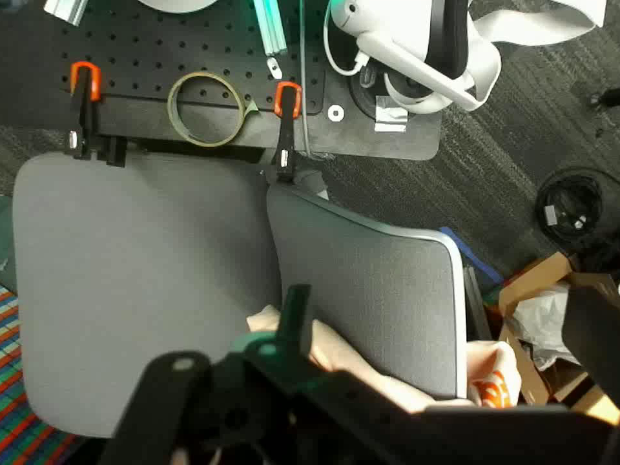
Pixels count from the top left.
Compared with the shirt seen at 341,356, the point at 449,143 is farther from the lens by 35.0 inches.
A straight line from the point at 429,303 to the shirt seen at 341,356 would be 3.3 inches long.
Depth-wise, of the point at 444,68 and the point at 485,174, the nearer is the point at 444,68.
